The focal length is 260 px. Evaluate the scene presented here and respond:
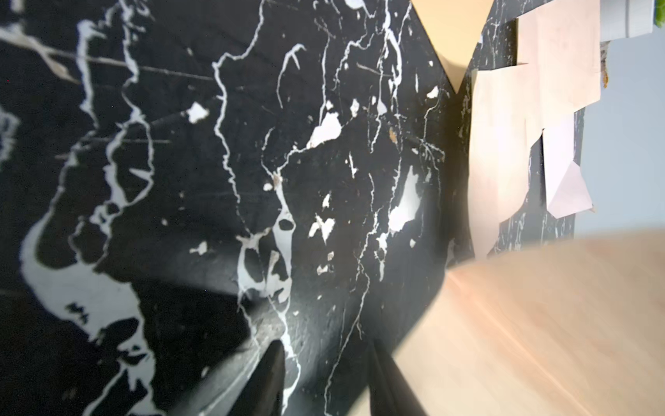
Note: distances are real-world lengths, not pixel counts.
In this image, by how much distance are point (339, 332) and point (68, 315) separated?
104mm

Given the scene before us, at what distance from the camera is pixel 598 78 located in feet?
1.179

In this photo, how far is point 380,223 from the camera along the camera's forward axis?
150 mm

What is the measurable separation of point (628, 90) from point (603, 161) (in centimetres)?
14.6

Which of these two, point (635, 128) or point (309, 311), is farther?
point (635, 128)

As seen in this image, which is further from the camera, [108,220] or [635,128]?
[635,128]

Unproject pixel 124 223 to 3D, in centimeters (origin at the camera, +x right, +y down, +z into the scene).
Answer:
(-6.0, 0.4, 7.5)

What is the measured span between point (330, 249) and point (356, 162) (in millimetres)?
43

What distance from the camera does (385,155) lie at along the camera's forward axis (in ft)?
0.490

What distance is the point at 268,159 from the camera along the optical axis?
10.3 cm

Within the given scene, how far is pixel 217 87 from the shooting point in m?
0.089

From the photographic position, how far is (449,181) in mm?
201

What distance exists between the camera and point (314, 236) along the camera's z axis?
4.72 inches

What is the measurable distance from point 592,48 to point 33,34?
0.520 m

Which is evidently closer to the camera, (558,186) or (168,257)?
(168,257)

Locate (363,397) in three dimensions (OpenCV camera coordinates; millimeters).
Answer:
(18, 101, 150)

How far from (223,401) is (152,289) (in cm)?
4.9

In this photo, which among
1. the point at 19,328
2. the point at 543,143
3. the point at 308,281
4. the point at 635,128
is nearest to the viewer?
the point at 19,328

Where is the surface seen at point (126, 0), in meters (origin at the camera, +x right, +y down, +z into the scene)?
(-0.058, -0.055, 0.072)

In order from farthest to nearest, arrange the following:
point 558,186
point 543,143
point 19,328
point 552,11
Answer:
point 558,186 → point 543,143 → point 552,11 → point 19,328

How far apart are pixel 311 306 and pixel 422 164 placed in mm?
112

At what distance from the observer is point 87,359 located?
0.072 meters

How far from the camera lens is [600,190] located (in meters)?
0.585
